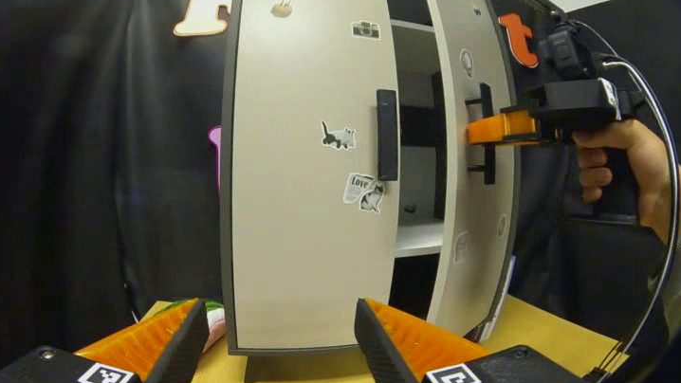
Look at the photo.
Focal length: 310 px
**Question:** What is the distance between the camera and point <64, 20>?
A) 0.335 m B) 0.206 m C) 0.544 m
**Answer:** A) 0.335 m

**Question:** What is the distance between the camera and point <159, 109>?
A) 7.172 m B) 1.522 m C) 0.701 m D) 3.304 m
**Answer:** C) 0.701 m

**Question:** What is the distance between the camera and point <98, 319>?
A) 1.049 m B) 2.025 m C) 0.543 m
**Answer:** C) 0.543 m

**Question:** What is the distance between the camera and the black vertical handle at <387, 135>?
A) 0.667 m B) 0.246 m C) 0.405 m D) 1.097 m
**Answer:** C) 0.405 m

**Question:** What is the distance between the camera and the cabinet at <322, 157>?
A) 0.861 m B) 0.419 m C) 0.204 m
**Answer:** B) 0.419 m

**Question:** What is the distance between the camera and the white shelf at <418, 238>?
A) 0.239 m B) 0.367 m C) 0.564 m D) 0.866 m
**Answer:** C) 0.564 m

